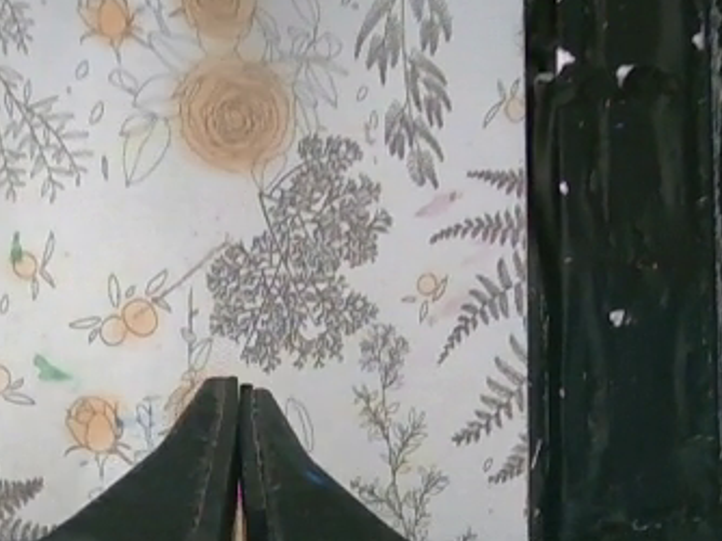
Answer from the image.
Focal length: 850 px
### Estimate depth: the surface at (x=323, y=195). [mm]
about 301 mm

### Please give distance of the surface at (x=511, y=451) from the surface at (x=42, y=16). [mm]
about 224 mm

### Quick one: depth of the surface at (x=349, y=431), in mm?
about 296 mm

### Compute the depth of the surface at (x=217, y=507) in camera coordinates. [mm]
about 92 mm

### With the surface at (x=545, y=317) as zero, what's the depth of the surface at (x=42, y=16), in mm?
about -44 mm

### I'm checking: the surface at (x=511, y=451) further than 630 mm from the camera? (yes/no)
no

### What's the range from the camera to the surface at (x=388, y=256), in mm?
about 305 mm

